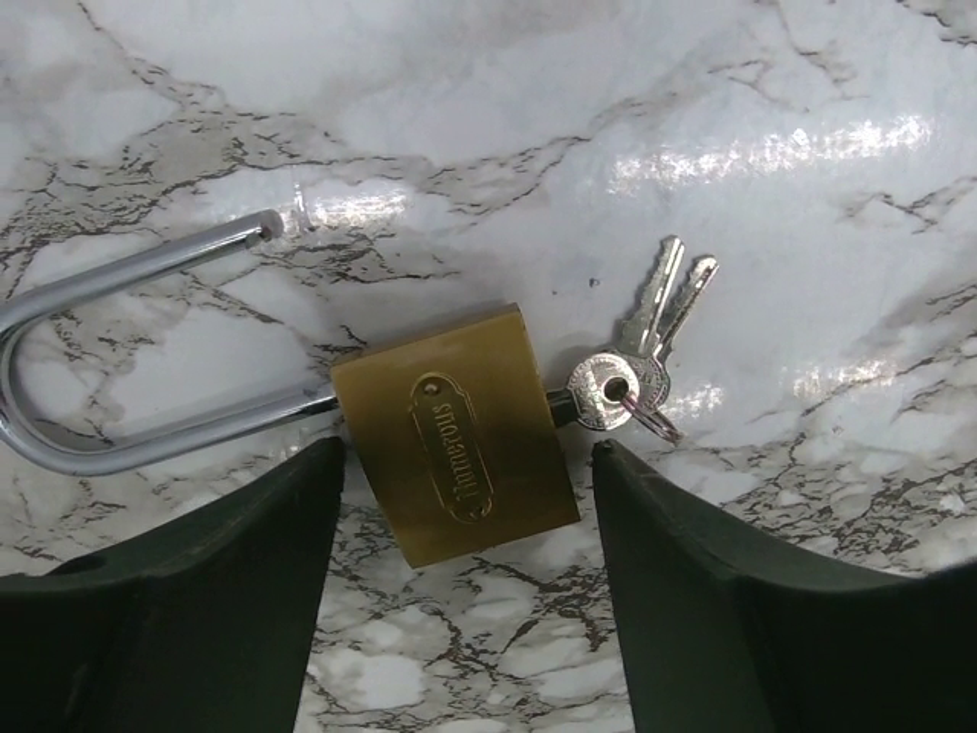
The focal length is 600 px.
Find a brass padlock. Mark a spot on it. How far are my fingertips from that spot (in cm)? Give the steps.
Where the fingertips would meet: at (467, 449), depth ≈ 14.9 cm
Brass padlock: at (446, 408), depth ≈ 13.4 cm
Forward = object depth - fingertip depth = 13.4 - 14.9 = -1.5 cm
Right of the fingertips ≈ -0.4 cm
Down from the fingertips ≈ -1.1 cm
Straight-line distance = sqrt(forward^2 + right^2 + down^2) = sqrt((-1.5)^2 + (-0.4)^2 + (-1.1)^2) = 1.9 cm
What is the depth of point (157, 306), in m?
0.139
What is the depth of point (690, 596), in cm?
7.5
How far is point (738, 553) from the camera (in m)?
0.077
